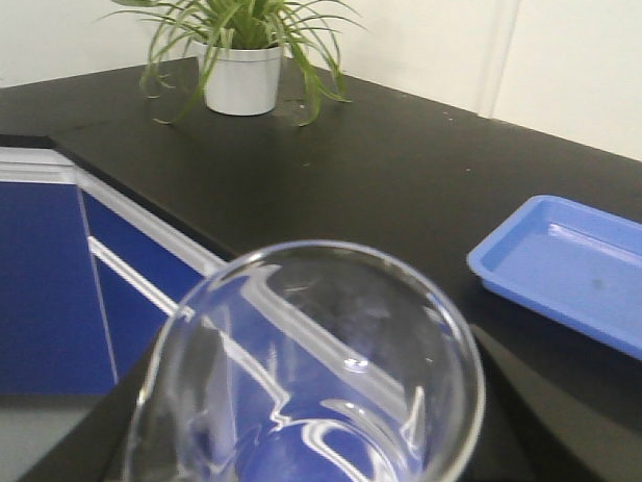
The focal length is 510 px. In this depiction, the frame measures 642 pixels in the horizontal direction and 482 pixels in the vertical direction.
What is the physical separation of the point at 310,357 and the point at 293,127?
2.991 feet

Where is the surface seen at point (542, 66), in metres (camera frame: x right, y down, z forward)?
(0.438, -0.347, 1.021)

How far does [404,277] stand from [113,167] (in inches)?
30.67

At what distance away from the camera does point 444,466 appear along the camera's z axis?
0.282ft

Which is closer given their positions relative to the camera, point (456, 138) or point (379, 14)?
point (456, 138)

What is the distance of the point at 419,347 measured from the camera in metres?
0.113

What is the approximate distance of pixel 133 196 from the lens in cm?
76.0

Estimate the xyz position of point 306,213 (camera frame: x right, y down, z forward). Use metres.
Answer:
(-0.021, -0.039, 0.726)

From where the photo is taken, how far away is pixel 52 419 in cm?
130.4

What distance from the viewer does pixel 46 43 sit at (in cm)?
107.9

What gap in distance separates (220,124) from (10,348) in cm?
67.0

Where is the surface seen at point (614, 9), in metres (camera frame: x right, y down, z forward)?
(0.516, -0.407, 0.905)

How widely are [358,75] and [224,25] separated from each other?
1.737 ft

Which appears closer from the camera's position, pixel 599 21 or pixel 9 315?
pixel 599 21

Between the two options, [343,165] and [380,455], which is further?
[343,165]

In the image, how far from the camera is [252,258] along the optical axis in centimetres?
11.9

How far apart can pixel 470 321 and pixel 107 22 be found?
41.56 inches

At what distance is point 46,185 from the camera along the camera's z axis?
93.3cm

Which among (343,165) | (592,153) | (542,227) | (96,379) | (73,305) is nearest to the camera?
(542,227)

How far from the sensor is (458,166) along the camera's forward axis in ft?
2.950

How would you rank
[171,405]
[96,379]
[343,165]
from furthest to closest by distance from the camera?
[96,379] → [343,165] → [171,405]

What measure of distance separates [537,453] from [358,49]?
131.8 cm

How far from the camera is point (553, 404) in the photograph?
3.41 inches
